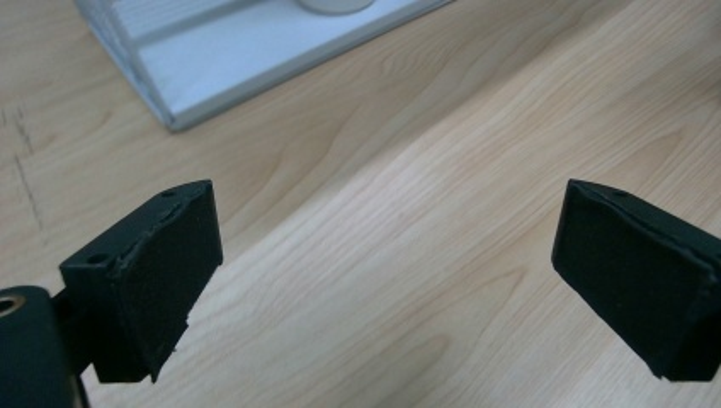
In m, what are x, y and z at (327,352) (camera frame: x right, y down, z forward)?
(-0.014, 0.061, 0.150)

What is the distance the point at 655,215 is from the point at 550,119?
0.177 m

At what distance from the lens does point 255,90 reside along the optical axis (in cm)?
23.6

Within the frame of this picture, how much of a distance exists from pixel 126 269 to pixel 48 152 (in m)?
0.213

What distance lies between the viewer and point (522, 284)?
0.166 metres

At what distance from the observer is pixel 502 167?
205mm

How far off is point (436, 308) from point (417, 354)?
0.021 metres

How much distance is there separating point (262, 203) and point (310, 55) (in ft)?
0.386

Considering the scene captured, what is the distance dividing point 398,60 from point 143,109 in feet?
0.563

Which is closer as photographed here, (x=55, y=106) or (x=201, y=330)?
(x=201, y=330)

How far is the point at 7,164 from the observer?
0.206m

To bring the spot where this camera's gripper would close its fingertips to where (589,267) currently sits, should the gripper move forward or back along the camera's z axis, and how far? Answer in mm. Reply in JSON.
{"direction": "back", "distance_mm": 33}

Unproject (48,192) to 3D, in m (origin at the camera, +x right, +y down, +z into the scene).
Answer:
(-0.166, -0.006, 0.195)

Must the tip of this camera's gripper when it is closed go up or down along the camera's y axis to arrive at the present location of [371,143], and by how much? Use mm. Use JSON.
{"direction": "up", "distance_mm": 37}

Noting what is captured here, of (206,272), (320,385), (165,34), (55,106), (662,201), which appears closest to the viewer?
(206,272)

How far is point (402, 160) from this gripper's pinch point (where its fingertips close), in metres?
0.100

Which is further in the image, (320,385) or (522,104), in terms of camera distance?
(522,104)

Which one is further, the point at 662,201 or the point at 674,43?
the point at 674,43

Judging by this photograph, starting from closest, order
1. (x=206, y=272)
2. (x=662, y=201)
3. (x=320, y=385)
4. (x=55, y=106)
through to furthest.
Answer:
1. (x=206, y=272)
2. (x=320, y=385)
3. (x=662, y=201)
4. (x=55, y=106)

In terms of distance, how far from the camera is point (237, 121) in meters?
0.225

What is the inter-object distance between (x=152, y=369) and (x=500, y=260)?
14.9 cm

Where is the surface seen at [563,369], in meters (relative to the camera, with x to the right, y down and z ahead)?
(0.081, 0.066, 0.145)

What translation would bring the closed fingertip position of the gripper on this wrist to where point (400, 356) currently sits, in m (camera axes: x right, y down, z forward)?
(0.006, 0.060, 0.038)

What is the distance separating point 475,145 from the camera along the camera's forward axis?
0.703ft

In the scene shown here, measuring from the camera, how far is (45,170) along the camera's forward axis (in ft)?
0.667

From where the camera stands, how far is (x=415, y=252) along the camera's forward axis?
0.175 m

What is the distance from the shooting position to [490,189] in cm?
19.6
